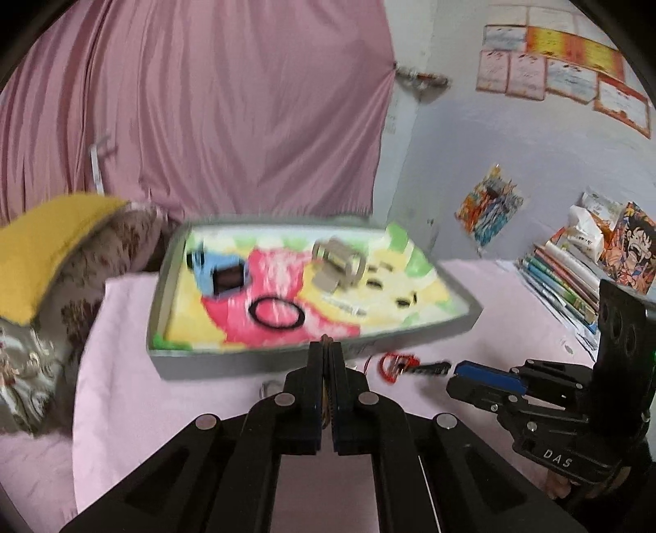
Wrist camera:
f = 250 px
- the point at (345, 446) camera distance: 6.5 cm
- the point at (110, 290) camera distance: 21.5 cm
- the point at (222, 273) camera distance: 23.1 cm
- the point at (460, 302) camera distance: 30.3 cm
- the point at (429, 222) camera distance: 131.3 cm
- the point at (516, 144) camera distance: 72.0 cm
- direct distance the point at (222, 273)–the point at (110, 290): 15.2 cm
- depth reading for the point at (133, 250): 62.9 cm
